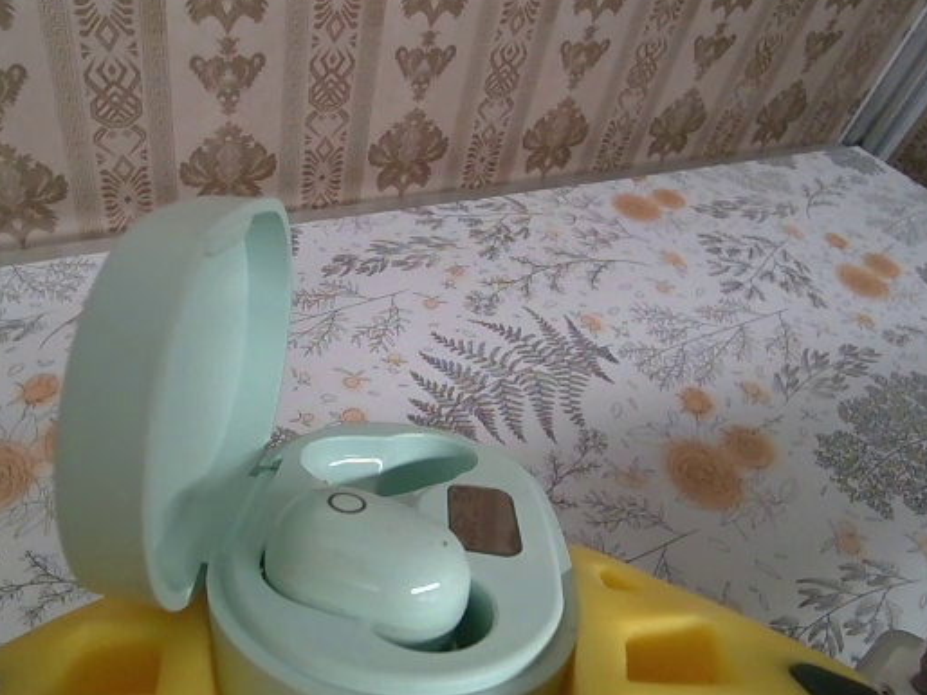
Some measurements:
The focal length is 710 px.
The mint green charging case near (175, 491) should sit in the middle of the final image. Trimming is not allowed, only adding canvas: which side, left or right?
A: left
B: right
A
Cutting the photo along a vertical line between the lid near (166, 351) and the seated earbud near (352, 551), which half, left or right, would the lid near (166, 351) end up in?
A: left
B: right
A
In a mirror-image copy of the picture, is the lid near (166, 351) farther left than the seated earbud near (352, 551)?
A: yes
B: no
B
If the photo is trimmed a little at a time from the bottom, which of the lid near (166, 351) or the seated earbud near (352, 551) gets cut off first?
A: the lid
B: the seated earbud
B
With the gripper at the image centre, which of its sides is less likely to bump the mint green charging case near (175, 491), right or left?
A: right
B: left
A
